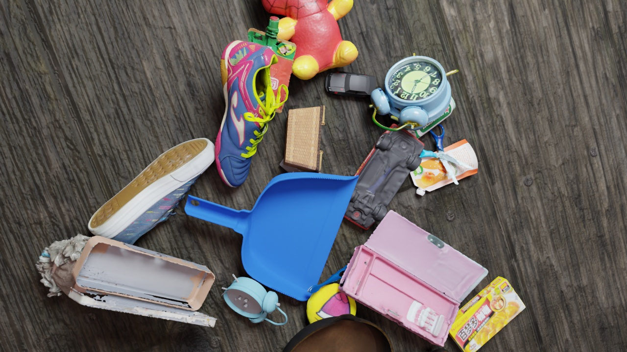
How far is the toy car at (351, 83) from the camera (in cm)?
79.7
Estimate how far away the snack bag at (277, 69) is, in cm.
72.7
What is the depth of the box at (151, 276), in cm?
69.4
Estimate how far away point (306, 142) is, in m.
0.740
